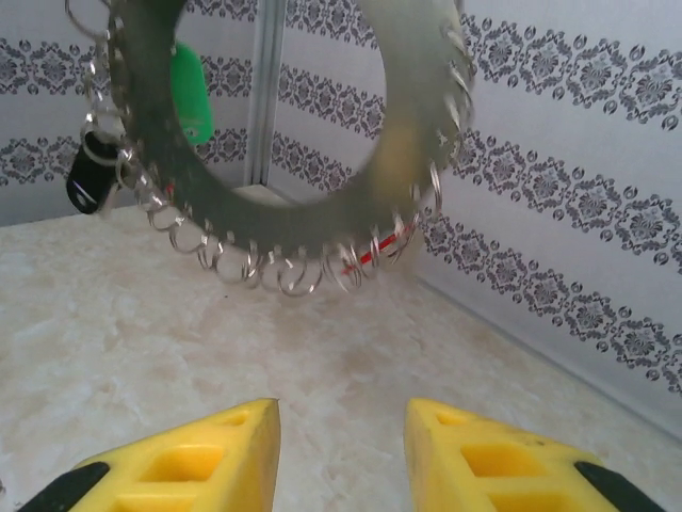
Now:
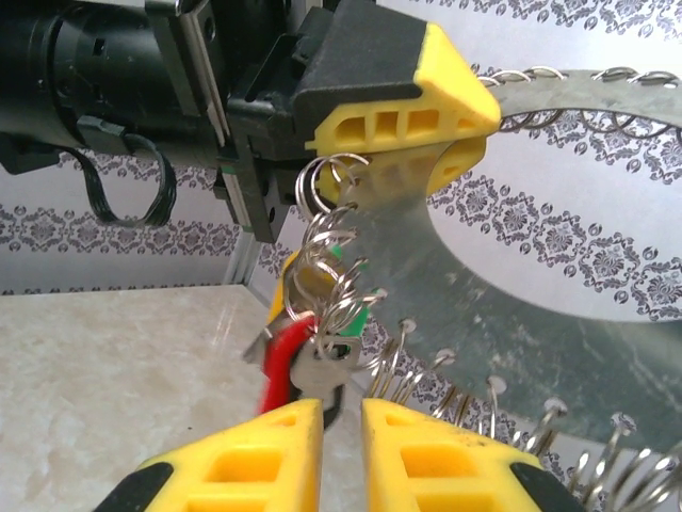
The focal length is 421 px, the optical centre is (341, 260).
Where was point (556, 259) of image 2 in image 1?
[544, 85]
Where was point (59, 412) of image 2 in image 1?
[116, 295]
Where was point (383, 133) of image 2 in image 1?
out of view
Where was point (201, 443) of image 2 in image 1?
on the gripper
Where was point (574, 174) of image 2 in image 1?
out of view
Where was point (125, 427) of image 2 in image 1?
[171, 300]
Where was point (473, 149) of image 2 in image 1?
moved
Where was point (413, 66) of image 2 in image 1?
out of view
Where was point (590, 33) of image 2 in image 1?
out of view
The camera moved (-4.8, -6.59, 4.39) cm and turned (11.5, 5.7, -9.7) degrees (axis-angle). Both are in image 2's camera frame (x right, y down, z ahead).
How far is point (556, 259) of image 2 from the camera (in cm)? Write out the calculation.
In image 1: (544, 85)
Lens distortion: small
Corrected for the turn = (544, 85) rotated by (-11.5, -5.7, 9.7) degrees = (503, 212)
Parallax in x = 503 - 556 = -53 px
Pixels from centre = 503 - 341 = 162 px
Depth = (focal length * move right - pixels from centre * move ahead) / parallax = (421 * (-4.8) - 162 * 4.39) / (-53) = (-2020.8 - 711.18) / (-53) = -2731.98 / (-53) = 51.5 cm
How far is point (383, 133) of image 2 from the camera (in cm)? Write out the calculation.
In image 1: out of view, so can't triangulate
Depth ~ 13.7 cm
